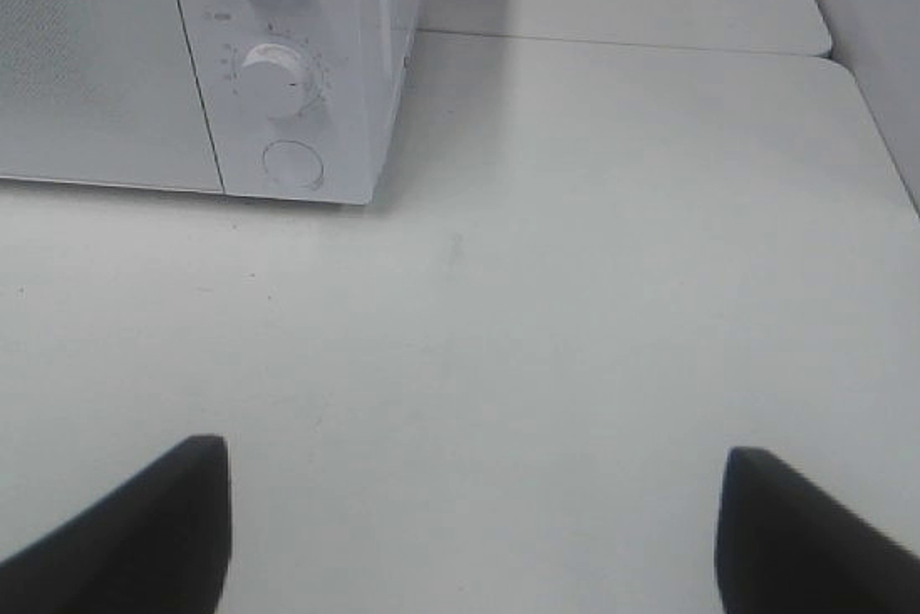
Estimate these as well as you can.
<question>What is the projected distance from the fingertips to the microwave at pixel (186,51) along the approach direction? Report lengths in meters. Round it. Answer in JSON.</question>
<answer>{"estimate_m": 0.36}</answer>
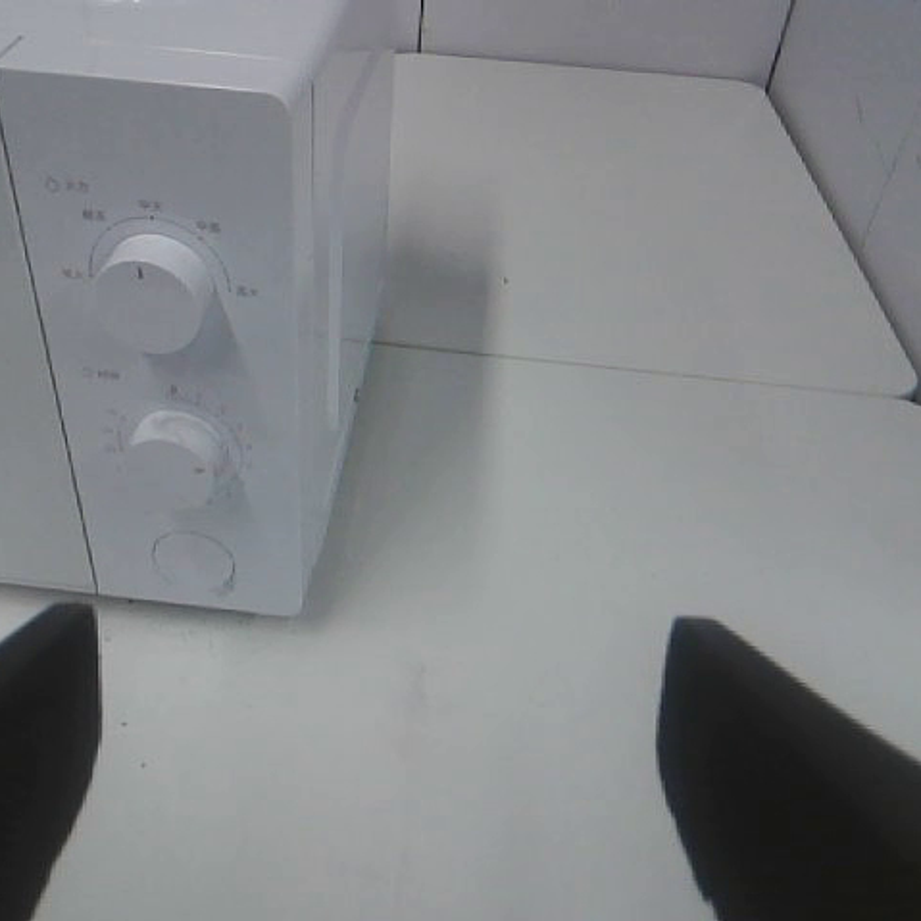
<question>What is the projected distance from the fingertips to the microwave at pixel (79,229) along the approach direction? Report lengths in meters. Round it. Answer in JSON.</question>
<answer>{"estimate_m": 0.22}</answer>
